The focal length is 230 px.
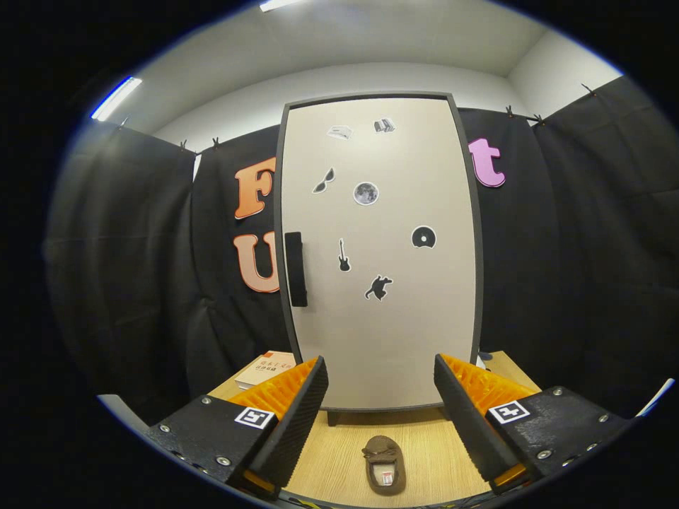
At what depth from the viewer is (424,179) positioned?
37.9cm

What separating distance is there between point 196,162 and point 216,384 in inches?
65.17

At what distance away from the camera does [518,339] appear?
77.4cm

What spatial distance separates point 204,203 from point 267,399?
1.45m

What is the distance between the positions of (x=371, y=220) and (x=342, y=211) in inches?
2.16

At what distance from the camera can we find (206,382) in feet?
3.49

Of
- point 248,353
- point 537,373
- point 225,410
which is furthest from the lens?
point 248,353

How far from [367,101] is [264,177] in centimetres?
85.1

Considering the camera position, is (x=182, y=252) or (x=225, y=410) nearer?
(x=225, y=410)

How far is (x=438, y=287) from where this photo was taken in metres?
0.38

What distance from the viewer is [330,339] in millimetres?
420

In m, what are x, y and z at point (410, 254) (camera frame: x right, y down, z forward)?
(0.122, -0.001, 0.387)

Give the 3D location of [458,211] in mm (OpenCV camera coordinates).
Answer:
(209, -91, 368)

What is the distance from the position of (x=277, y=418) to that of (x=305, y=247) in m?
0.36

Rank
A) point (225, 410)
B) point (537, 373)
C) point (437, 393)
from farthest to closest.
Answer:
1. point (537, 373)
2. point (437, 393)
3. point (225, 410)

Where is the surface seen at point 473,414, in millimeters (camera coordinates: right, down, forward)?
(52, 76, 60)

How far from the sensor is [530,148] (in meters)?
0.73

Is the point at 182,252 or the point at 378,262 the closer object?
the point at 378,262

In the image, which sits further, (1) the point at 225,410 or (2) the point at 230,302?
(2) the point at 230,302

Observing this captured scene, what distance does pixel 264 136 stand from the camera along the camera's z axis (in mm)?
1132

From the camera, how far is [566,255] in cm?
66.9

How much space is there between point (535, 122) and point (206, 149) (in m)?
2.04

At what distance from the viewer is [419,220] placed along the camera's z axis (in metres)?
0.38
